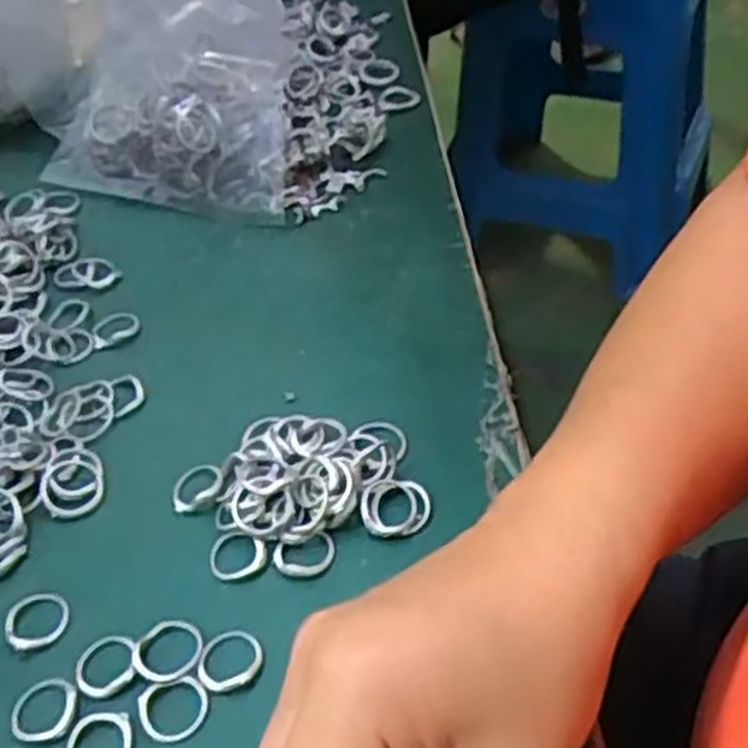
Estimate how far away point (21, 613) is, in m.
0.313
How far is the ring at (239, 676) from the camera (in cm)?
30.0
